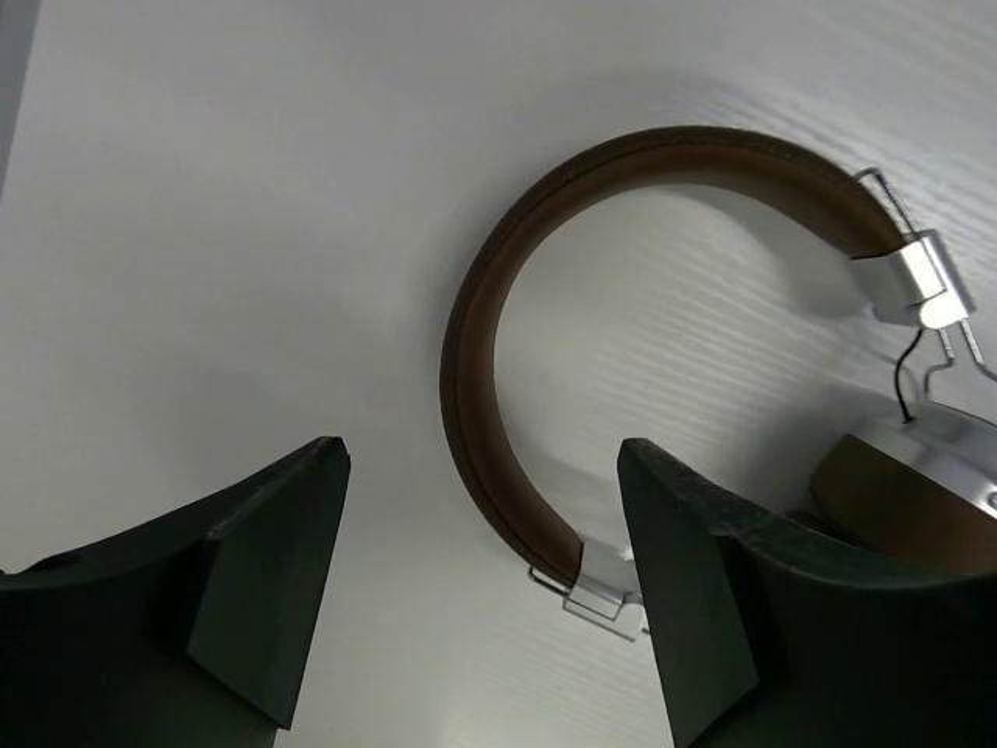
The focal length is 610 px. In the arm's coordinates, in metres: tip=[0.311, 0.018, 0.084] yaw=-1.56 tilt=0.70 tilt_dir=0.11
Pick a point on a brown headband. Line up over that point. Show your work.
Brown headband: pixel (770, 170)
Going straight down, the gripper lands at: (498, 402)
Gap right in the picture ≈ 0.078 m
Gap up in the picture ≈ 0.069 m
Picture right, in the arm's axes = (cos(yaw), sin(yaw)) = (cos(-1.56), sin(-1.56)) = (0.011, -1.000)
Picture up, in the arm's axes = (-sin(yaw), cos(yaw)) = (1.000, 0.011)
Move = gap right × picture right + gap up × picture up = 0.078 × (0.011, -1.000) + 0.069 × (1.000, 0.011) = (0.070, -0.077) m
Target = tip + move = (0.311, 0.018) + (0.070, -0.077) = (0.381, -0.059) m
Distance to move = √(0.070² + (-0.077)²) = 0.104 m
Already lined up (within 0.02 m)? 0.104 ≥ 0.02, so no
